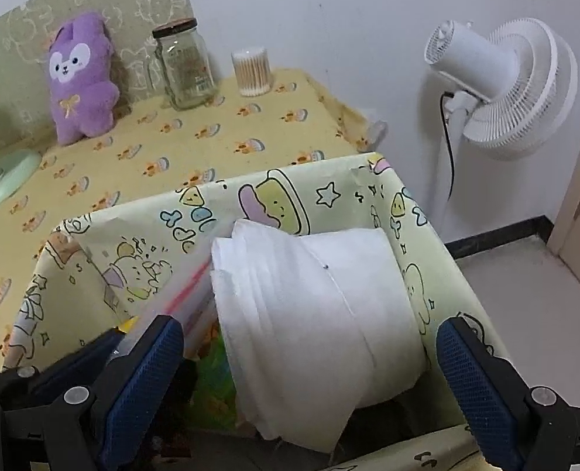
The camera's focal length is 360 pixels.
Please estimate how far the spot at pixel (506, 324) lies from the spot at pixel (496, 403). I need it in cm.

110.3 cm or so.

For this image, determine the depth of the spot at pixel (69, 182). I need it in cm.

Looks like 42.8 cm.

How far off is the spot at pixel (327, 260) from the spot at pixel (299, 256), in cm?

They're about 1.1 cm apart.

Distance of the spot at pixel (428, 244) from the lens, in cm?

That's 13.8 cm.

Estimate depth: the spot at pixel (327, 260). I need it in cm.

Roughly 13.0 cm from the viewpoint.

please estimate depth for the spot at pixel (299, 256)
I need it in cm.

The spot at pixel (299, 256) sits about 12.6 cm away.

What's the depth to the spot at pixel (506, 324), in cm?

Its depth is about 95.0 cm.

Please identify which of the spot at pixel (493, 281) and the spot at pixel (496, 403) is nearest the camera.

That would be the spot at pixel (496, 403).

